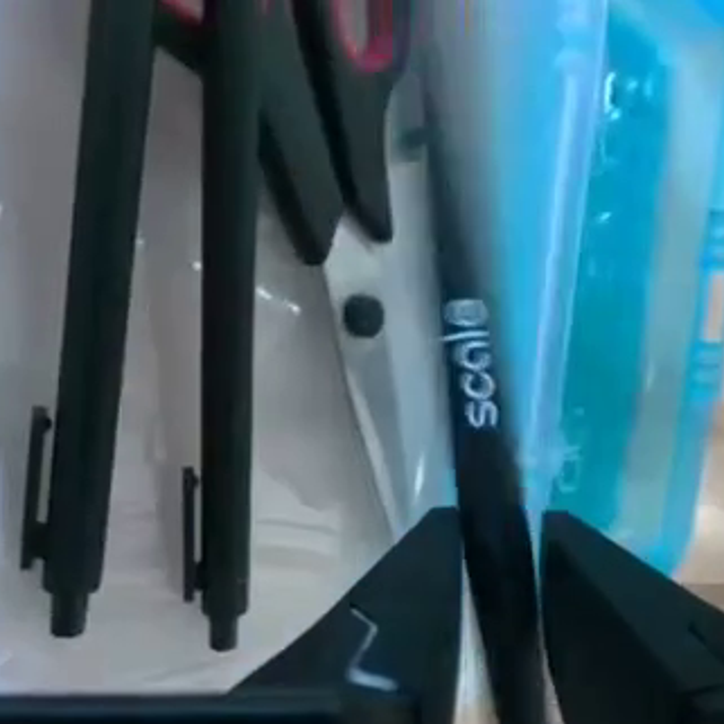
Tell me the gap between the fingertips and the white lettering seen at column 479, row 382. Around 1.0 inches to the white lettering seen at column 479, row 382.
